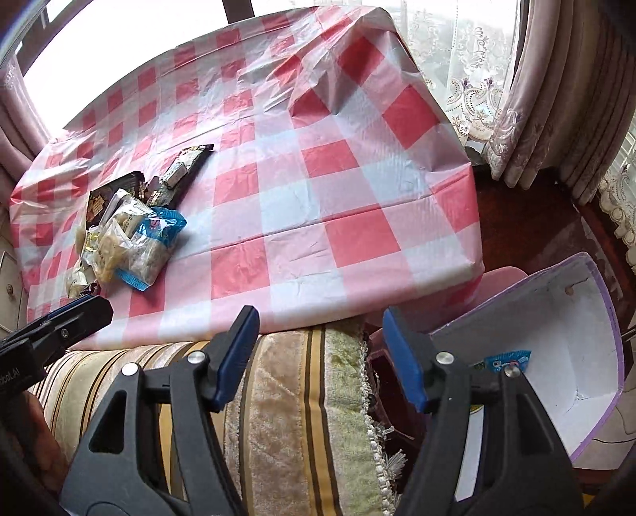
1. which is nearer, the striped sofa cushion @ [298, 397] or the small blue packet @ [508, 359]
Going with the striped sofa cushion.
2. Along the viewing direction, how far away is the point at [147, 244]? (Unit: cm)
Roughly 21.4 cm.
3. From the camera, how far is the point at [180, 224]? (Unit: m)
It's roughly 0.226 m from the lens.
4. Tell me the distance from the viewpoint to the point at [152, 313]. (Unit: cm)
The depth is 19.3 cm.
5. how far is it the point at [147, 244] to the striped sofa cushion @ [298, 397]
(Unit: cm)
My estimate is 21.6 cm.
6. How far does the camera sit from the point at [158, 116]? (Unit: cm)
It's about 38.7 cm away.
